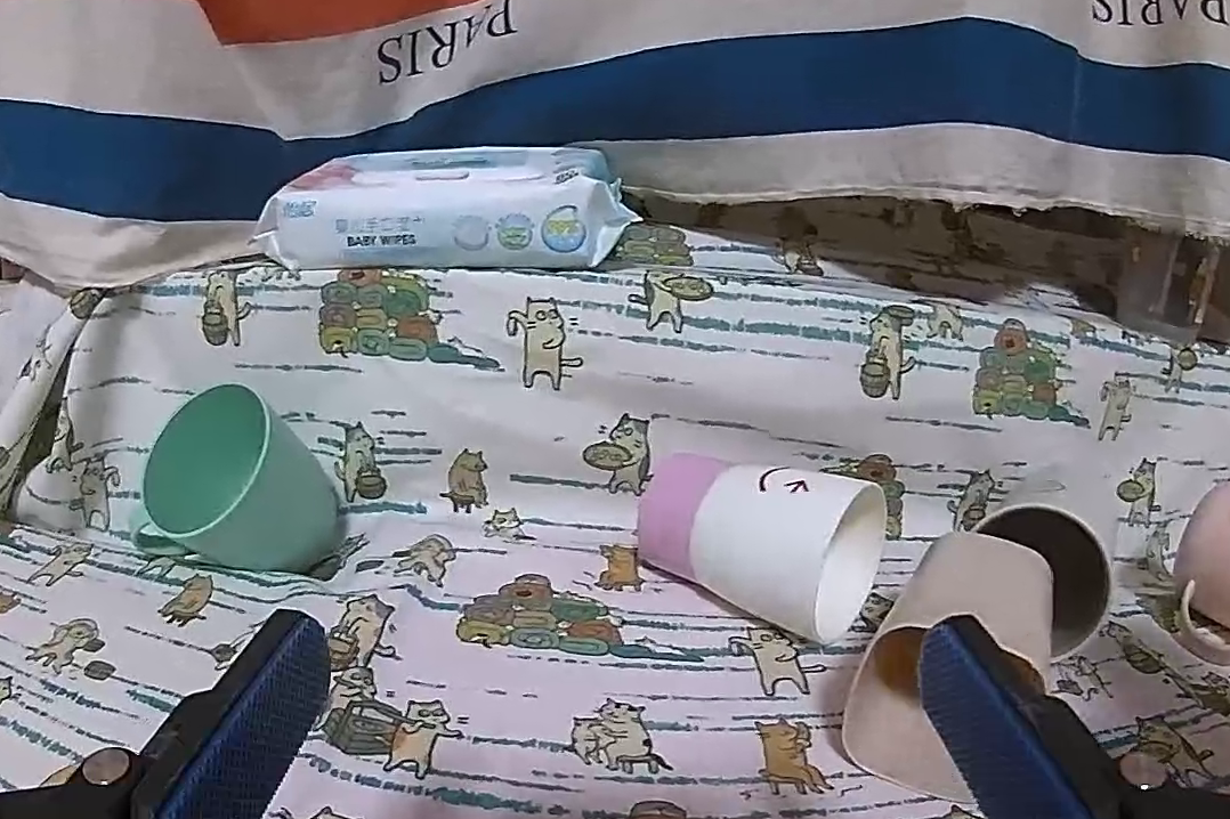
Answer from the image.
Prompt: In the picture, is the beige cup seen at column 1000, row 581 further left or further right than the pink-and-white cup seen at column 784, row 545?
Response: right

Prompt: If the pink-and-white cup seen at column 784, row 545 were picked up and set down at the green cup seen at column 270, row 515, which way would it have moved across the image: left or right?
Response: left

Prompt: Is the pink-and-white cup seen at column 784, row 545 narrow enough to be grasped by fingers that can open only to 4 centimeters?
Response: nope

